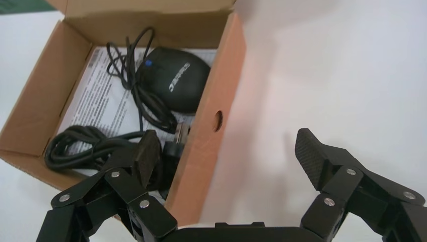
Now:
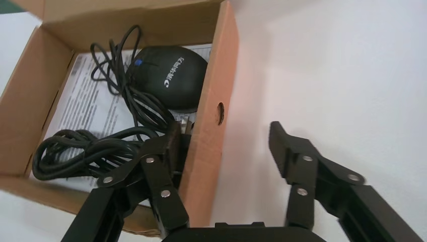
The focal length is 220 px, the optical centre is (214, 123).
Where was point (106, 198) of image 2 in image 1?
on the gripper
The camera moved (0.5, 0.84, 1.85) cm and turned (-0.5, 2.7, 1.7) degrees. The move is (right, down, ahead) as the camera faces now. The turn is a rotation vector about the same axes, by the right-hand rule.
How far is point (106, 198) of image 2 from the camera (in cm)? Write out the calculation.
In image 1: it moves with the camera, so can't triangulate
Depth: about 8.7 cm
